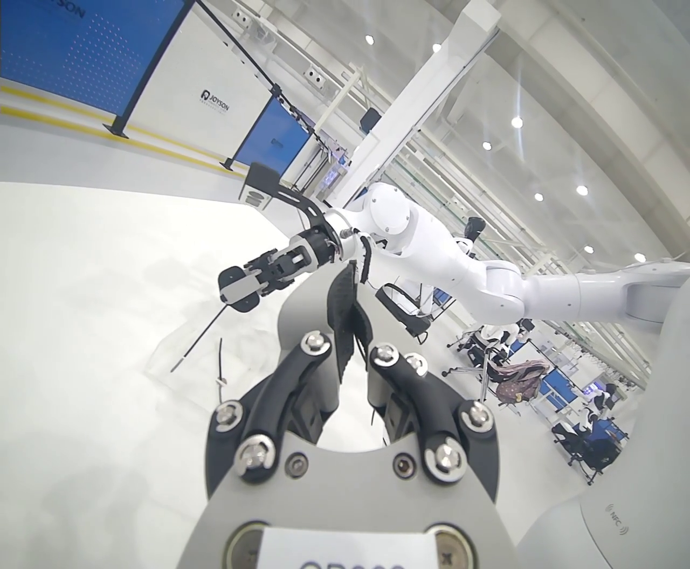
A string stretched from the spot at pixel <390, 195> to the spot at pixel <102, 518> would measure 41 cm.
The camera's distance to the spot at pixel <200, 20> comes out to 168 cm.
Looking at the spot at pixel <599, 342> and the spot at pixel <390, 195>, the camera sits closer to the spot at pixel <390, 195>.
